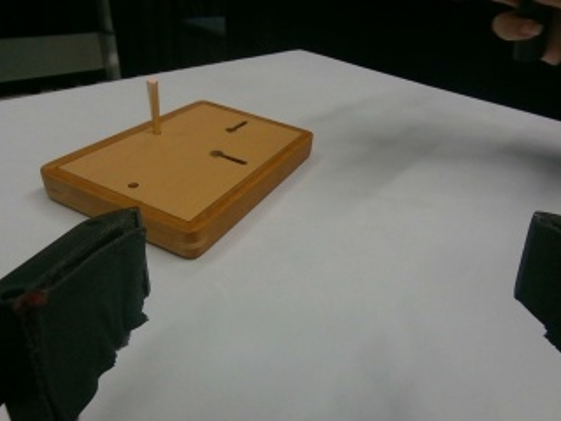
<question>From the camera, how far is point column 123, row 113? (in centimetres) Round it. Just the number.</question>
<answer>38</answer>
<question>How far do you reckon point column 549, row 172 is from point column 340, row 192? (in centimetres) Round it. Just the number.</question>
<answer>23</answer>
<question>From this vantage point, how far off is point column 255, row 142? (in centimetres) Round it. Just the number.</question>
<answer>30</answer>
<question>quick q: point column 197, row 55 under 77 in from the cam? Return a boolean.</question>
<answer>True</answer>
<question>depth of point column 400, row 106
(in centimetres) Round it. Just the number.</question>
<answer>48</answer>
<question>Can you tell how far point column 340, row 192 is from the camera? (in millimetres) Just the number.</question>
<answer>295</answer>
